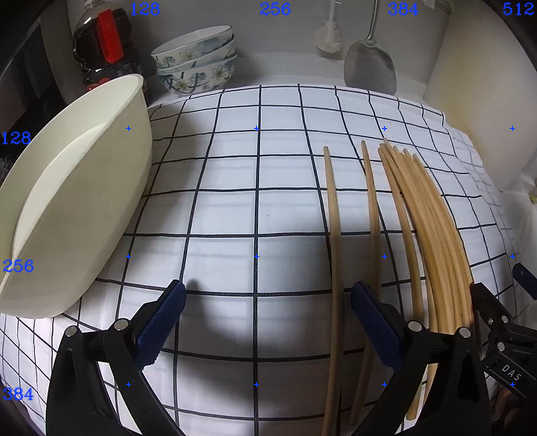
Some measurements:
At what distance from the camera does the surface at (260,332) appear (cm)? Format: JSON {"answer_cm": 10.4}
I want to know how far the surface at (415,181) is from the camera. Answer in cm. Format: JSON {"answer_cm": 15.7}
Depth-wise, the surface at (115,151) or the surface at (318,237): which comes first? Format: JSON {"answer": "surface at (115,151)"}
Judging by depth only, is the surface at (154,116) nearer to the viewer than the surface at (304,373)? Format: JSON {"answer": false}
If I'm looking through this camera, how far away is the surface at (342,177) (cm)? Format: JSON {"answer_cm": 16.1}
